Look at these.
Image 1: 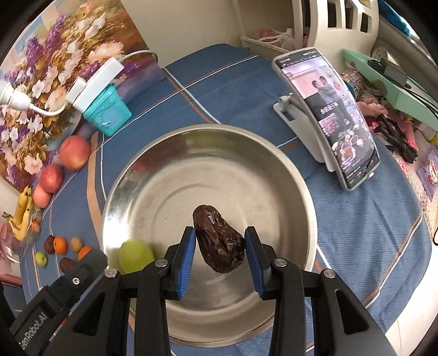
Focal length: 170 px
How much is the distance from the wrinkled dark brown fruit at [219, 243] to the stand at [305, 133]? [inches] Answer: 6.7in.
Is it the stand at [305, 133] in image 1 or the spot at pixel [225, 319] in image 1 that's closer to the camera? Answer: The spot at pixel [225, 319] in image 1.
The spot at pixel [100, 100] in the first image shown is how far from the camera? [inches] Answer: 8.6in.
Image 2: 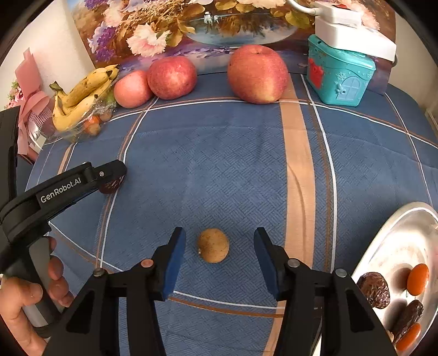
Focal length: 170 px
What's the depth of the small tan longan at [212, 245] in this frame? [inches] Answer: 4.6in.
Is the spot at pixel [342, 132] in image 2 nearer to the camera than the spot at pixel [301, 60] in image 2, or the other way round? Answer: The spot at pixel [342, 132] in image 2.
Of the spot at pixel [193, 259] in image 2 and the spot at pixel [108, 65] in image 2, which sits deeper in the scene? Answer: The spot at pixel [108, 65] in image 2.
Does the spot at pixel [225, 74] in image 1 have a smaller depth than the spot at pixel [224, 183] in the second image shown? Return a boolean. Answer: False
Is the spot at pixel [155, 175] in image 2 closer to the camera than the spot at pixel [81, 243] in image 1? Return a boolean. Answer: True
